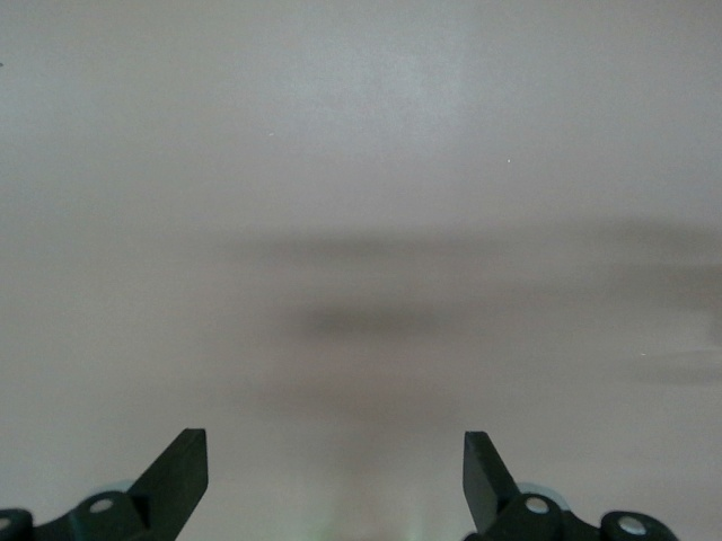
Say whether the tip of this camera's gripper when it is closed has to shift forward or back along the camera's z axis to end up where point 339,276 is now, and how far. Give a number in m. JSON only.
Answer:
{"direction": "forward", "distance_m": 0.379}

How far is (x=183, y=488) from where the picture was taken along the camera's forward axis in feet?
0.432

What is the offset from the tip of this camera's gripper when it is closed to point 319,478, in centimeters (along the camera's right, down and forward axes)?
(-5.5, 23.4, 47.0)

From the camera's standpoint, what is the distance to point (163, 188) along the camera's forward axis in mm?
519

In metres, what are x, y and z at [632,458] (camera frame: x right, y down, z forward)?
(0.373, 0.255, 0.604)

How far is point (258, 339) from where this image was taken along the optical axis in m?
0.573

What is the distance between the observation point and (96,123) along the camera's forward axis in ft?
1.640

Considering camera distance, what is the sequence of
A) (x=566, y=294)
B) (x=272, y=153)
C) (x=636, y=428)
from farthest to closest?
1. (x=636, y=428)
2. (x=566, y=294)
3. (x=272, y=153)

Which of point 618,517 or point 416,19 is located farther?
point 416,19

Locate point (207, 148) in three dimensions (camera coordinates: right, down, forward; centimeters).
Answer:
(-18.2, -14.7, 50.3)

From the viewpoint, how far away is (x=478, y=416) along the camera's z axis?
59.4 cm

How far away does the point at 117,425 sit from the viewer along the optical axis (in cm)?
62.1

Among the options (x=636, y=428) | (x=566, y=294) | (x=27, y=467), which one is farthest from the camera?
(x=27, y=467)

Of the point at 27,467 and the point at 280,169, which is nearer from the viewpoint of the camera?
the point at 280,169

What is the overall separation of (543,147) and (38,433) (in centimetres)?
78.4

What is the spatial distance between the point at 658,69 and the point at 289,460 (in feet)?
2.175

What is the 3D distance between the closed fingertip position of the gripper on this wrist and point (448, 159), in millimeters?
399

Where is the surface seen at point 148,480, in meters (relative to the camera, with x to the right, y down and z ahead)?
(-0.058, 0.055, 0.115)

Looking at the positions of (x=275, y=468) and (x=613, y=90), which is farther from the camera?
(x=275, y=468)

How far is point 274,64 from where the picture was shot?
0.474m

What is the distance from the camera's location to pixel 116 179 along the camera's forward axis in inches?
20.40

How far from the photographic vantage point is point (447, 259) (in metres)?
0.532

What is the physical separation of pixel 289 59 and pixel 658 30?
0.387 m

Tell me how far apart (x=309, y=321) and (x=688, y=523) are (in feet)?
2.047

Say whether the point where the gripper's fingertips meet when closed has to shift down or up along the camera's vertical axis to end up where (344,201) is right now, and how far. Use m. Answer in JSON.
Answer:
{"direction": "up", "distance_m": 0.150}

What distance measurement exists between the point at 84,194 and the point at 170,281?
0.144m

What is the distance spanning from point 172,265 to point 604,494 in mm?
676
